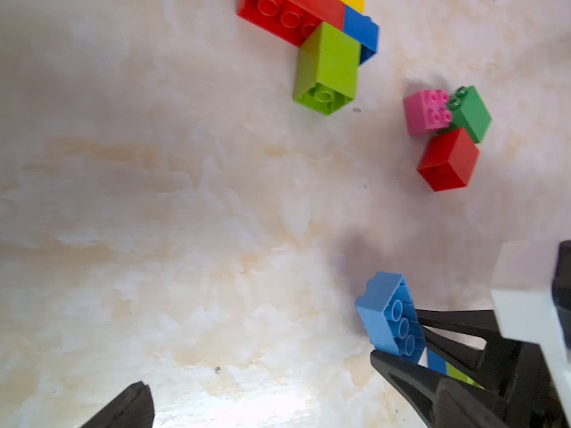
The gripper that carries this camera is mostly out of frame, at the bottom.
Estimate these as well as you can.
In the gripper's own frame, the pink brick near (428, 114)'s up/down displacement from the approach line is six centimetres up.
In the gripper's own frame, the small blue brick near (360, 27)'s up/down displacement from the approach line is eleven centimetres up.
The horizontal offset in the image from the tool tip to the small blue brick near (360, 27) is five centimetres right.
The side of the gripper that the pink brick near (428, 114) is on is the right.
